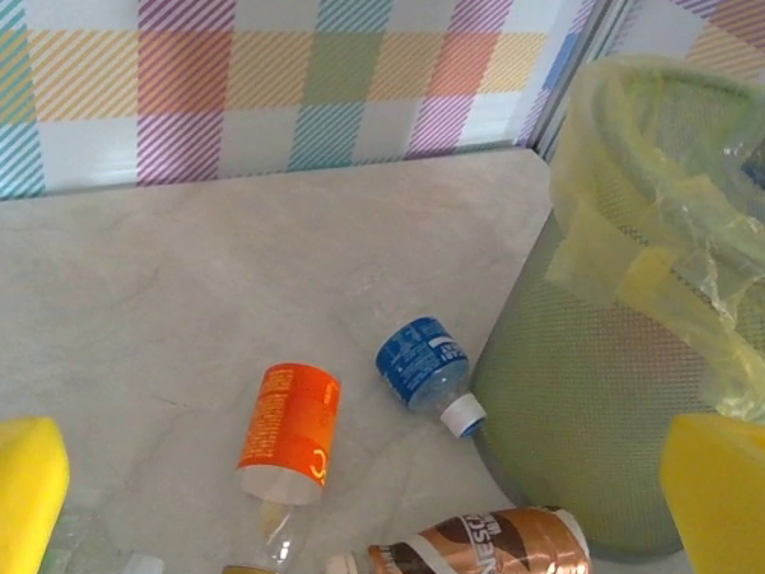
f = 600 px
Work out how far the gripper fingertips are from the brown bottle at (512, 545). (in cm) 32.9 centimetres
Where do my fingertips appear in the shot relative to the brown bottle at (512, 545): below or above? above
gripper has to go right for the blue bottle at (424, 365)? yep
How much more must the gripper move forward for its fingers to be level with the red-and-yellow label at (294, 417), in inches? 9.0 inches
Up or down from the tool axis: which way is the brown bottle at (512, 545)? down
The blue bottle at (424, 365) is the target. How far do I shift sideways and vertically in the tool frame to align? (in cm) right 5.1 centimetres, down 22.5 centimetres
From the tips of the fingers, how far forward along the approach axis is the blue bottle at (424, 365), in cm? 29.3 centimetres
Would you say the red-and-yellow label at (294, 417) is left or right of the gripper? left
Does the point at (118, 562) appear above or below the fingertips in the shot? below
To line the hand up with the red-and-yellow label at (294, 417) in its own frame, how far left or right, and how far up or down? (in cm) left 4.2 centimetres, down 21.4 centimetres
